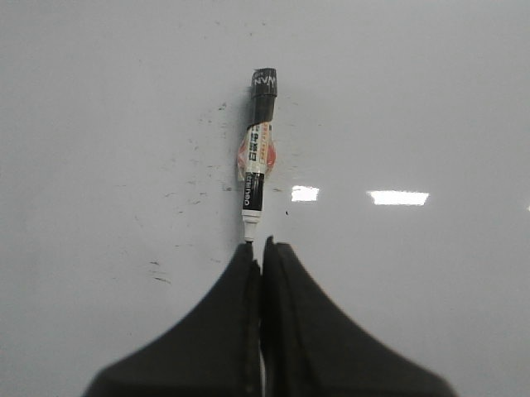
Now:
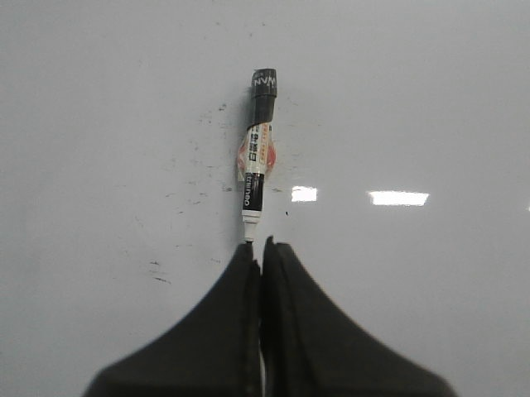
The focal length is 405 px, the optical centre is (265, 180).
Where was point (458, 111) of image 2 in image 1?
[458, 110]
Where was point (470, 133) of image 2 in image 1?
[471, 133]
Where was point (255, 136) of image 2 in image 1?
[255, 135]
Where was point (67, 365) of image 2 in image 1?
[67, 365]
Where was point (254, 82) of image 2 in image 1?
[254, 81]
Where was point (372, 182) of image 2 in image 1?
[372, 182]
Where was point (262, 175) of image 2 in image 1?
[262, 175]
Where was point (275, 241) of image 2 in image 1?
[275, 241]
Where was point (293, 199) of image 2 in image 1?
[293, 199]
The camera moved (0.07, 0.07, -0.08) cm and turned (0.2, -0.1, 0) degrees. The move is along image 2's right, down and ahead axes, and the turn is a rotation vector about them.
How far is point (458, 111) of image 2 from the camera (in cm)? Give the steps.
In image 1: (458, 110)
Lens distortion: small
Without the rotation = (458, 110) rotated by (-0.2, 0.1, 0) degrees = (459, 111)
Disparity in x = 459 - 458 = 1 px, too small to triangulate
Estimated depth ≈ 33.2 cm
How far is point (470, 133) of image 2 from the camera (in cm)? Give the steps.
In image 1: (471, 133)
Lens distortion: small
Without the rotation = (471, 133) rotated by (-0.2, 0.1, 0) degrees = (472, 134)
Disparity in x = 472 - 470 = 2 px, too small to triangulate
Estimated depth ≈ 33.1 cm
